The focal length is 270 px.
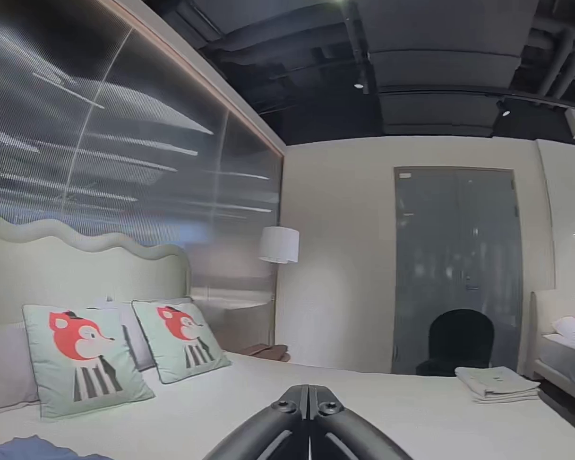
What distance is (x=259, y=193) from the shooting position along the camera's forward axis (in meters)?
2.971

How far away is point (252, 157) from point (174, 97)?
1180 mm

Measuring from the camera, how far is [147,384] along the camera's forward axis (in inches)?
34.18

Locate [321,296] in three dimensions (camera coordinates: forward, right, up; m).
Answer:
(2.919, 0.378, -0.743)

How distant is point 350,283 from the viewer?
2.832m

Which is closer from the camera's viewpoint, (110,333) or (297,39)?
(110,333)

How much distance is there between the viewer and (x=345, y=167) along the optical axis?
3181mm

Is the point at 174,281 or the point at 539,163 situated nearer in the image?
the point at 174,281

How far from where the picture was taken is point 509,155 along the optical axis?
239.5 cm

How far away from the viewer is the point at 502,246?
7.409ft

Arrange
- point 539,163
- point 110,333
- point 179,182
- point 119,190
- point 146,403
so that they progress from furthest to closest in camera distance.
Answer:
point 539,163
point 179,182
point 119,190
point 110,333
point 146,403

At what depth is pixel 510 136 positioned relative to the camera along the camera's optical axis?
244.1 cm

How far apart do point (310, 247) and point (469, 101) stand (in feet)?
7.866

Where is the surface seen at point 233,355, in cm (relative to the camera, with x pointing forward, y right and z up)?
(141.7, -32.6, -71.3)

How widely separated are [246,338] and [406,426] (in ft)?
6.815

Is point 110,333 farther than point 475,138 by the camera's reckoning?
No

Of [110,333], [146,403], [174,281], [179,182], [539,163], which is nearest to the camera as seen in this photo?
[146,403]

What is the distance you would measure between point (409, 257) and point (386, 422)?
7.482 feet

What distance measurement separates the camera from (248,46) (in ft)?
8.891

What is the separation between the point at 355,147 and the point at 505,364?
3.091 m

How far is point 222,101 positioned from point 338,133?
5.240ft

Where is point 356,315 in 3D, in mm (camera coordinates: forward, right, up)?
(2724, 743, -917)

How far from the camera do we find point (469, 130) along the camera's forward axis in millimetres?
2549
